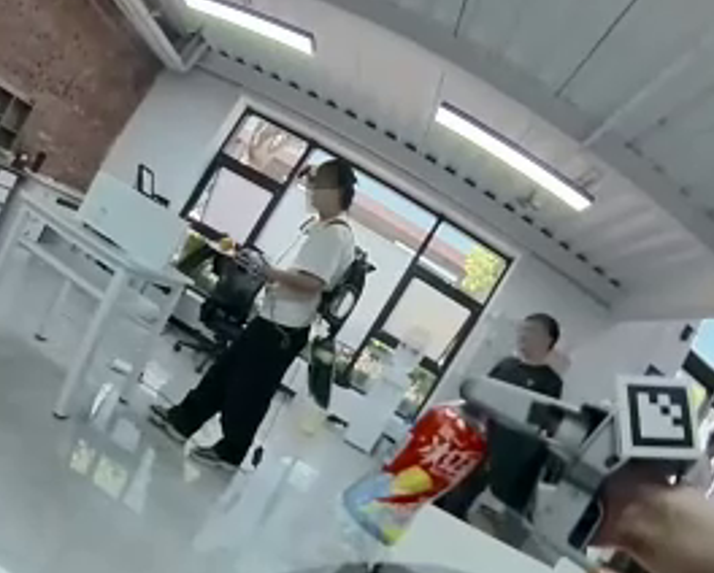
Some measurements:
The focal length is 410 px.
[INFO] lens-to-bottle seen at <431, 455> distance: 0.31 metres
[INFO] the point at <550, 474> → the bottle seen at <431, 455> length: 0.10 metres
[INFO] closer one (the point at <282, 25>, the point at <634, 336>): the point at <282, 25>
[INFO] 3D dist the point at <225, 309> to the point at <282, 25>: 2.39 metres
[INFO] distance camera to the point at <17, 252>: 3.39 metres
